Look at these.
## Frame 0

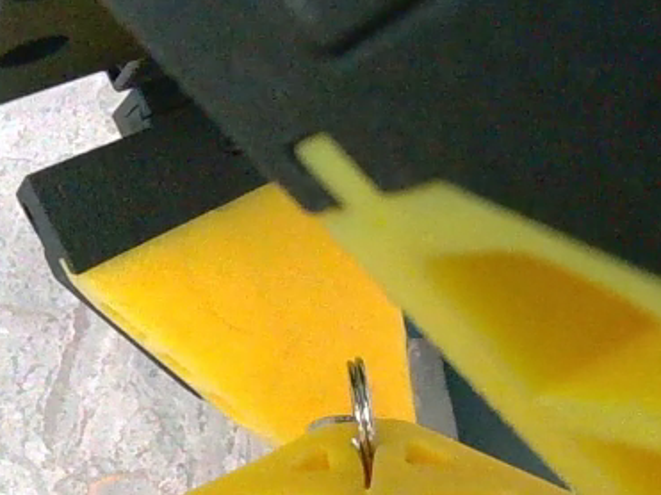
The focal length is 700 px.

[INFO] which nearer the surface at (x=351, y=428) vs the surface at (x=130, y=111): The surface at (x=351, y=428).
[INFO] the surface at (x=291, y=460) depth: 8.2 cm.
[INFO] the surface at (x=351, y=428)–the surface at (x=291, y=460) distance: 1.1 cm.
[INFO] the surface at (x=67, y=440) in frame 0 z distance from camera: 22.4 cm.
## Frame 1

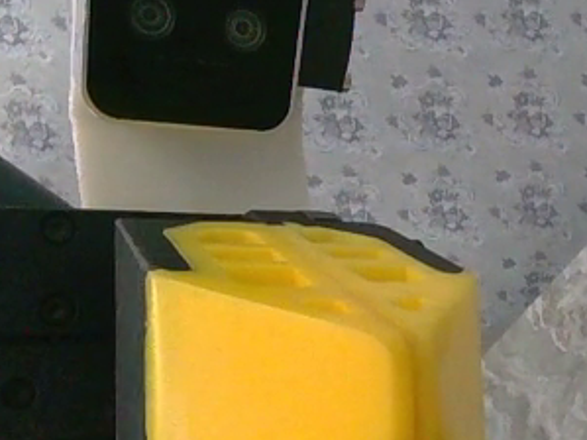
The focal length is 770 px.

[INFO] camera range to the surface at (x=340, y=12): 17.1 cm.
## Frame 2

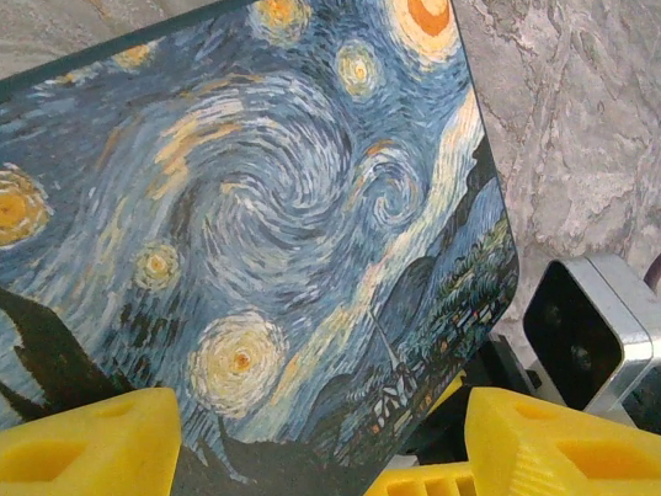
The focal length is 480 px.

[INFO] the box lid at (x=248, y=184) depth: 10.1 cm.
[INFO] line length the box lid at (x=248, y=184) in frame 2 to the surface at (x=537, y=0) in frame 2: 31.7 cm.
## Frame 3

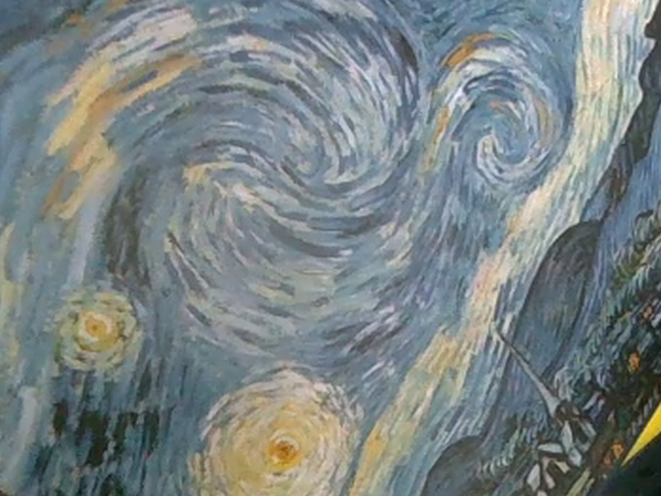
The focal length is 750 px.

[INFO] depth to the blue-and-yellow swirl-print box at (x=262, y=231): 9.7 cm.
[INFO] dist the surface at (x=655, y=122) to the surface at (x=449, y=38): 5.2 cm.
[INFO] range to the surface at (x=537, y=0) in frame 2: 32.7 cm.
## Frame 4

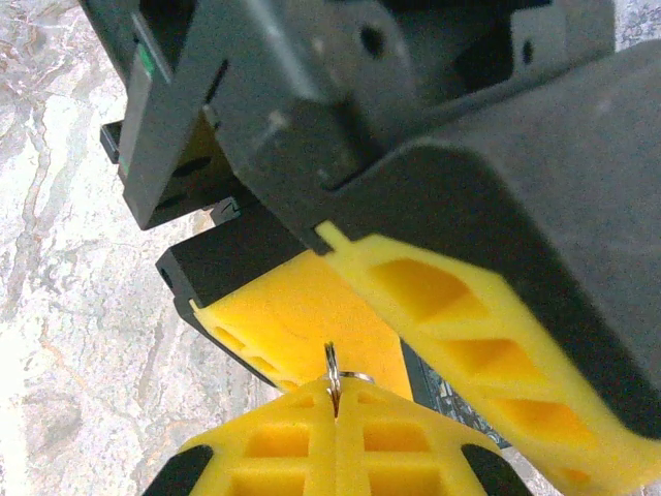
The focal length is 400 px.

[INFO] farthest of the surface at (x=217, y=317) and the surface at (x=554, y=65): The surface at (x=217, y=317).
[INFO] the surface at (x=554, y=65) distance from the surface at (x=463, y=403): 16.2 cm.
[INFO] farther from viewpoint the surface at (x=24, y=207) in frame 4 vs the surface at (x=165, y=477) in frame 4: The surface at (x=24, y=207) in frame 4.
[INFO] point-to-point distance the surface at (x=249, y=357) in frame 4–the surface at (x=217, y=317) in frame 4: 1.7 cm.
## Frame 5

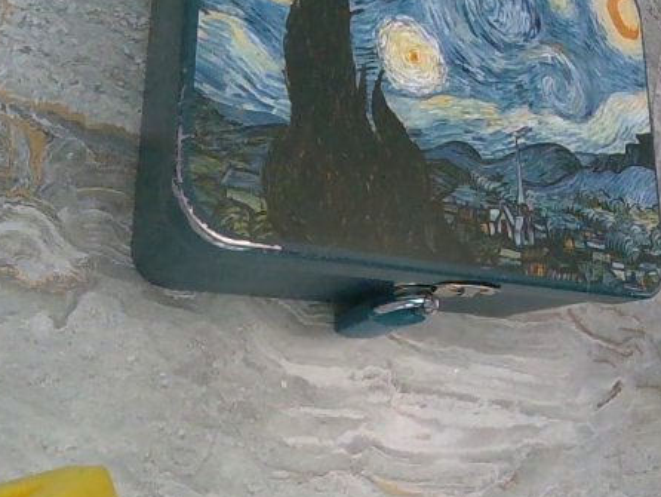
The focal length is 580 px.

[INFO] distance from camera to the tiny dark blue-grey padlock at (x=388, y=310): 19.2 cm.
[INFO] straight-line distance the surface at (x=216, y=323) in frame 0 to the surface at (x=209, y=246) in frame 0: 1.2 cm.
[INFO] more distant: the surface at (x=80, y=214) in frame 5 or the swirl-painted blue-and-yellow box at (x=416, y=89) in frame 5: The surface at (x=80, y=214) in frame 5.
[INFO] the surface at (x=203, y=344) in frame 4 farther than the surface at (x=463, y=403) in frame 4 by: 5.9 cm.
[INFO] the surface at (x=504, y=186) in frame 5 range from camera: 17.0 cm.
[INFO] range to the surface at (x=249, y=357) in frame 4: 10.5 cm.
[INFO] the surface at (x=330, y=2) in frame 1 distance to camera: 17.0 cm.
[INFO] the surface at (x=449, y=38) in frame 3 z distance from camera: 11.1 cm.
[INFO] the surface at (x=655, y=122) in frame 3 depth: 13.6 cm.
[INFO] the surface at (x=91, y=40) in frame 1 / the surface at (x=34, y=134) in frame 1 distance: 56.3 cm.
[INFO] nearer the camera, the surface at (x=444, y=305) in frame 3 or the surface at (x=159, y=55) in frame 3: The surface at (x=159, y=55) in frame 3.
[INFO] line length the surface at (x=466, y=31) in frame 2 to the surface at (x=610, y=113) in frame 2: 22.1 cm.
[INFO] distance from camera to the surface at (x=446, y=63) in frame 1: 67.0 cm.
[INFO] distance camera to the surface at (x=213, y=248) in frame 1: 12.0 cm.
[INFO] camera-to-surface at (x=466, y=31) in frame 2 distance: 27.7 cm.
